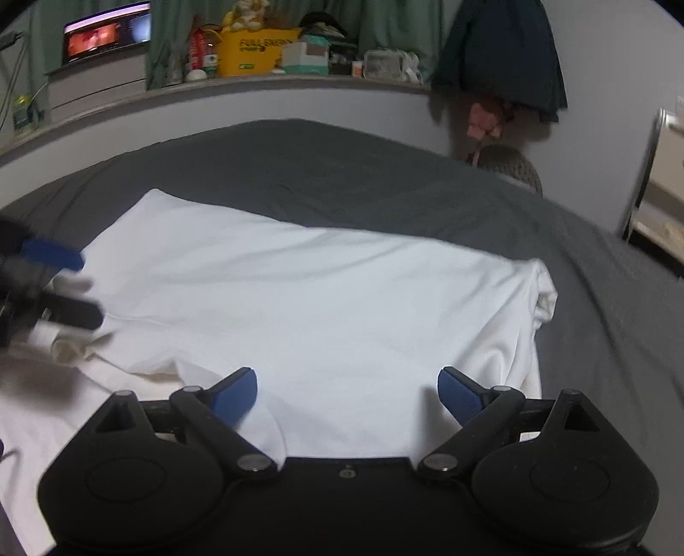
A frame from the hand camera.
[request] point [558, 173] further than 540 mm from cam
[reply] Yep.
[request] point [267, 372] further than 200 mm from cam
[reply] Nope.
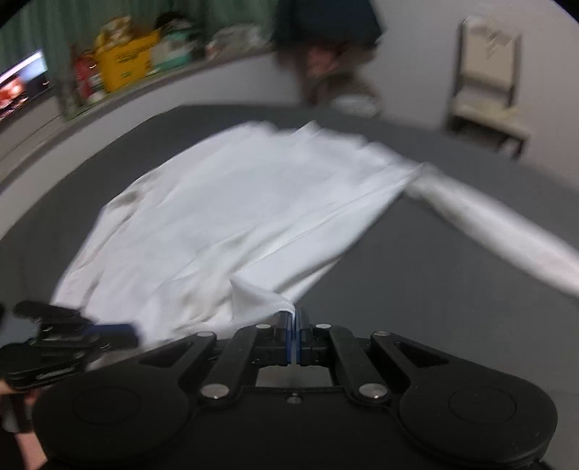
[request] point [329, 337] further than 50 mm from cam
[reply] Yep.
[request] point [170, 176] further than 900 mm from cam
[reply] Nope.
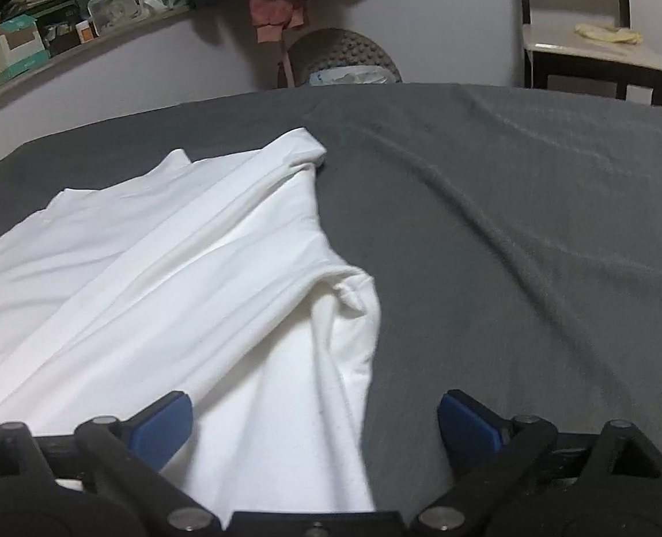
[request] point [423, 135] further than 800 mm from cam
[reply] Nope.
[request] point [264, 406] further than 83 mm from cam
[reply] Yep.
